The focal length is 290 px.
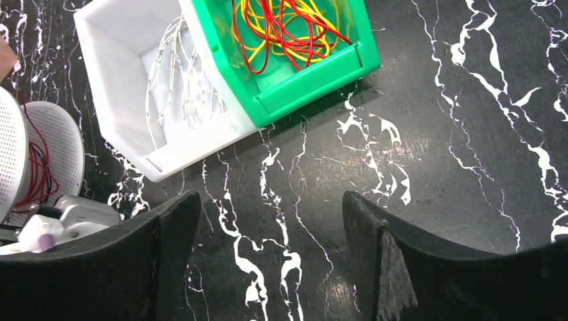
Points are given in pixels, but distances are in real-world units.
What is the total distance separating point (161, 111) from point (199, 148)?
9.4 centimetres

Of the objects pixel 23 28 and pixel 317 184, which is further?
pixel 23 28

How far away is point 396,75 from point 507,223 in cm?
15.2

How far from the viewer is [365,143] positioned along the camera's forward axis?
0.265m

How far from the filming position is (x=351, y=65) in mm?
241

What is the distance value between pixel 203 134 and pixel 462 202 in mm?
230

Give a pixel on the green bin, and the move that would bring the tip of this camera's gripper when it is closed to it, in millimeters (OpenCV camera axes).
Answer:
(315,74), offset (34, -92, 94)

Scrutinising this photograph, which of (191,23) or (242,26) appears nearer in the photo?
(191,23)

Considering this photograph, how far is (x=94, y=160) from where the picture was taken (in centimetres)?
35.5

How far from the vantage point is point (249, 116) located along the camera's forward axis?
0.838ft

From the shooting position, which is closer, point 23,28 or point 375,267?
point 375,267

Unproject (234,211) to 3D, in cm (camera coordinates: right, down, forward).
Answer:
(-5.0, 4.8, 29.1)

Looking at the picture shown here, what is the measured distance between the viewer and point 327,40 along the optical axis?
0.280 meters

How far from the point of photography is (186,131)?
12.51 inches

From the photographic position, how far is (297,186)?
277 mm

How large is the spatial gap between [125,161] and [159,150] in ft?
0.315

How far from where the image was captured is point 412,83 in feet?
0.857

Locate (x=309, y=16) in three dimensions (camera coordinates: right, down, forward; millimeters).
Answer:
(21, -125, 245)
